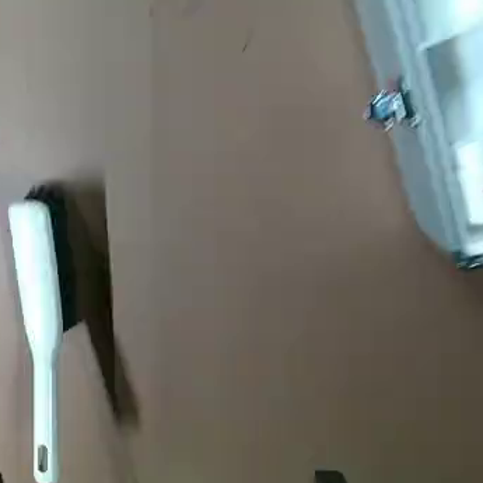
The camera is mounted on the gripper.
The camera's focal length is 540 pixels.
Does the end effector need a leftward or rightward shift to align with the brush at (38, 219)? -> My answer: left.
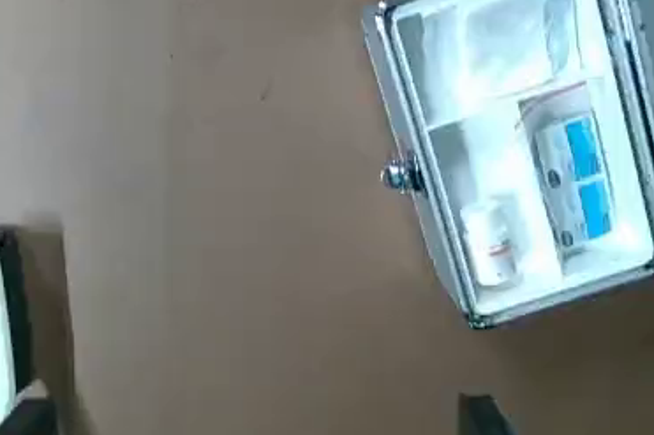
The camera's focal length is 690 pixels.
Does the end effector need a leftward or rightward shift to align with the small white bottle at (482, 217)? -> My answer: right.
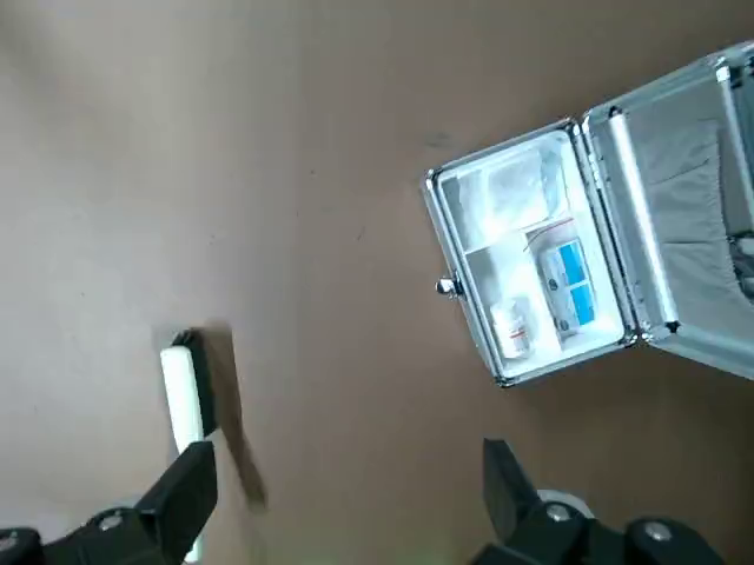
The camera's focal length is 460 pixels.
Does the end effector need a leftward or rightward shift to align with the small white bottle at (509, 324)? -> My answer: right.
